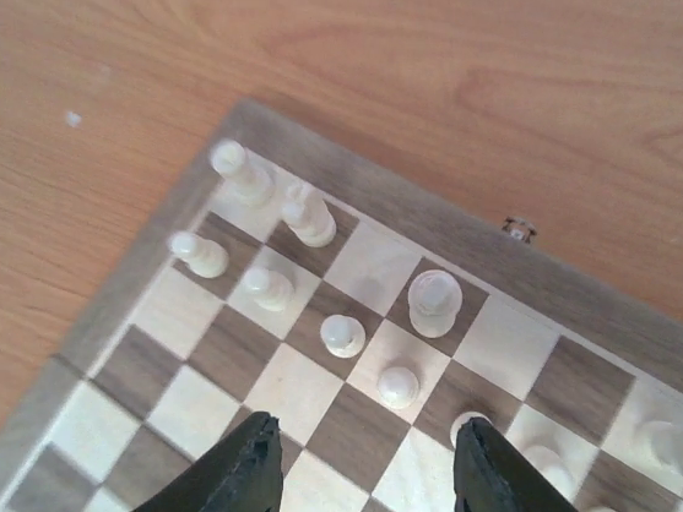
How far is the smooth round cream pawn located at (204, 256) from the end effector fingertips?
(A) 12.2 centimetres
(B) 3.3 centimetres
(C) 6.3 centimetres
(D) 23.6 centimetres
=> A
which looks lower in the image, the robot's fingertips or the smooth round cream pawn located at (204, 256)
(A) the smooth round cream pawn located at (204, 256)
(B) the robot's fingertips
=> B
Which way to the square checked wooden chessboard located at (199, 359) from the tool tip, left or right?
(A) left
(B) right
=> A
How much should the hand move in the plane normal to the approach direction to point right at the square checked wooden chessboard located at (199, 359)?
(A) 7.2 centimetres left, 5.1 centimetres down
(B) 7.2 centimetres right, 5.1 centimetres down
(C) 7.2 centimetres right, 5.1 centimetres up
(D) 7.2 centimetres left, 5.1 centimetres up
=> A
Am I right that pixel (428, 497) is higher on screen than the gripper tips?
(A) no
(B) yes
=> A
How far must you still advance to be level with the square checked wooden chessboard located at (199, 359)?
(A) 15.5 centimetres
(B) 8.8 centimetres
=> B
